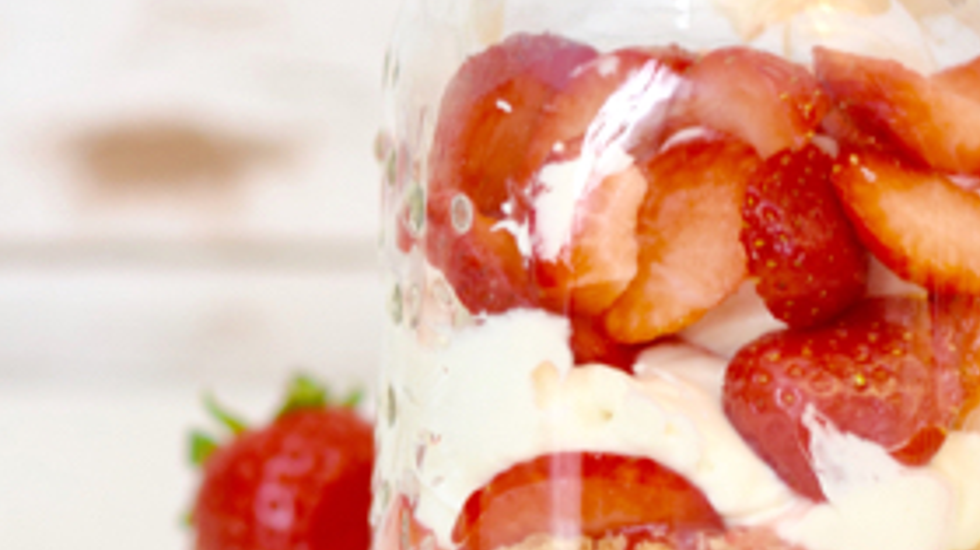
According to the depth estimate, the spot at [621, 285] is 49 centimetres from the camera.
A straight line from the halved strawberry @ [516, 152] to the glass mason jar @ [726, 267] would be 3 centimetres long.
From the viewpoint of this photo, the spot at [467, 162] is 51 centimetres away.
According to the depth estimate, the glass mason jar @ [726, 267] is 49 centimetres from the camera.
